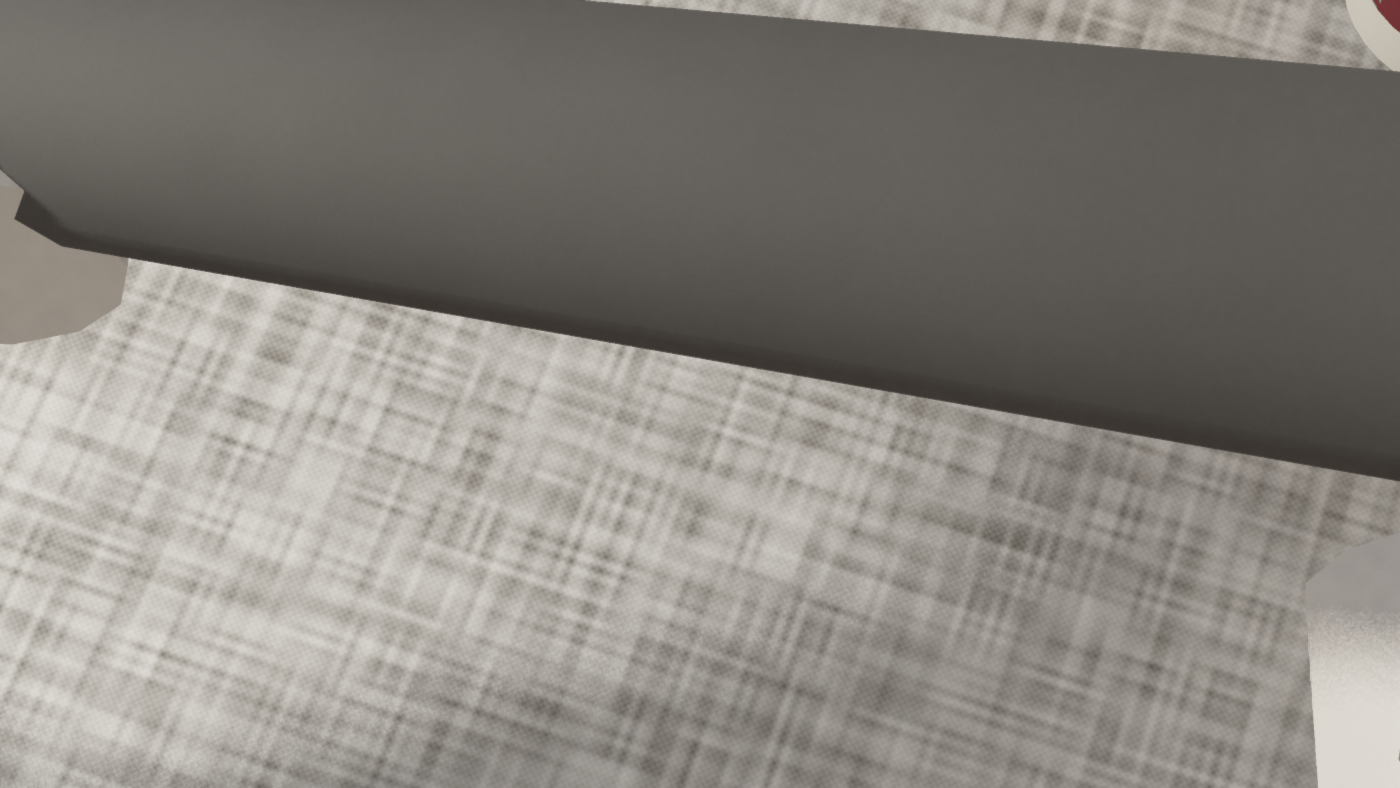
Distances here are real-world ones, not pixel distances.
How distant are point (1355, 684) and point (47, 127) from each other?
23.1cm

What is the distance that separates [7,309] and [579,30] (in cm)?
15.7

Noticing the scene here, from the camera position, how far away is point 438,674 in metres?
0.66

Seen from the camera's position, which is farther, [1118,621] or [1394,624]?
[1118,621]

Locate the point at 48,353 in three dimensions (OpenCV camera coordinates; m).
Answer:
(-0.155, -0.010, 0.695)

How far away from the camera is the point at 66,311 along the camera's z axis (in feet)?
1.75

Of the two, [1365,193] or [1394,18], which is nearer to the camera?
[1365,193]

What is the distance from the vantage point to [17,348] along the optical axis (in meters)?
0.69

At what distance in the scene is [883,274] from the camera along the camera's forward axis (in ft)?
1.26

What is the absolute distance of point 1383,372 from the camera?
0.34m

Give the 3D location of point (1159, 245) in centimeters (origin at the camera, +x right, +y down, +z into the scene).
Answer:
(5.6, -1.8, 35.9)

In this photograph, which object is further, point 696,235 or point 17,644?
point 17,644

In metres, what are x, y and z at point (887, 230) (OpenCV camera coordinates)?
(0.025, -0.021, 0.382)

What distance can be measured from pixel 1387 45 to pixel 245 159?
1.223ft

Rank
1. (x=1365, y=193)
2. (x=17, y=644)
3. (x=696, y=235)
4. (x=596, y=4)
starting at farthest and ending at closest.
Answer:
(x=17, y=644)
(x=596, y=4)
(x=696, y=235)
(x=1365, y=193)

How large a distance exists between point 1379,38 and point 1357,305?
0.41 m

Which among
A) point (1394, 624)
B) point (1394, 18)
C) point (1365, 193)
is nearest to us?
point (1365, 193)

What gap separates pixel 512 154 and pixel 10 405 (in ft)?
0.99

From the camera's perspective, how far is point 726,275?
0.40 metres

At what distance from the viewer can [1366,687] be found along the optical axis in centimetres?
46.8

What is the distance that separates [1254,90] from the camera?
0.36 metres

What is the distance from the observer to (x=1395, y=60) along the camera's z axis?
2.406 feet

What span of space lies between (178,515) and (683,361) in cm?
12.4
